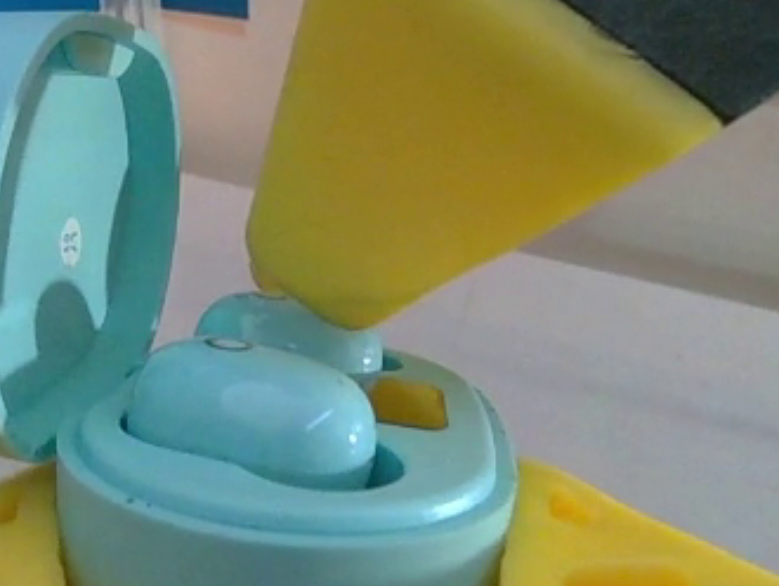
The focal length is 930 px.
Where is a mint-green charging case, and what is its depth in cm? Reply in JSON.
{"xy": [286, 549], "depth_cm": 6.1}
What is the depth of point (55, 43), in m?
0.082
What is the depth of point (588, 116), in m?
0.069
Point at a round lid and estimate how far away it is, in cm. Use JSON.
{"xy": [27, 230], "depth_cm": 9.1}
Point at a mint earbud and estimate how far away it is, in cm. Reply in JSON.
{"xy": [239, 421], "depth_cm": 7.2}
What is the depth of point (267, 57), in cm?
84.4
